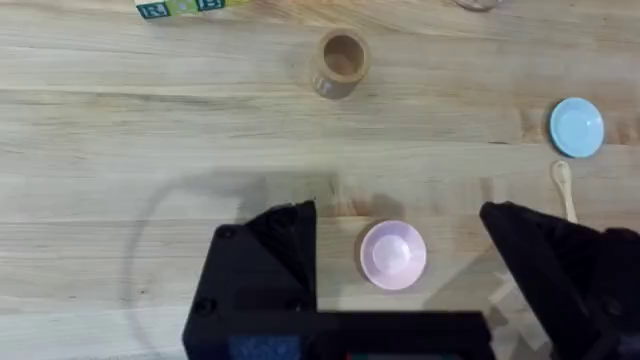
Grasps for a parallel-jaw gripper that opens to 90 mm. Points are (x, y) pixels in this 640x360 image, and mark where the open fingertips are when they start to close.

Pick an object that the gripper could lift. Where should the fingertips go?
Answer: [[380, 291], [401, 217]]

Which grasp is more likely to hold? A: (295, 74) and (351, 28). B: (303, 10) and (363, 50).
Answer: A

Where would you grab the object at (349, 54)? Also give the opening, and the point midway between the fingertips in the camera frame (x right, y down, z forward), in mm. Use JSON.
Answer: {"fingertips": [[306, 48], [368, 85]], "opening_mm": 81, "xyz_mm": [23, -130, 407]}

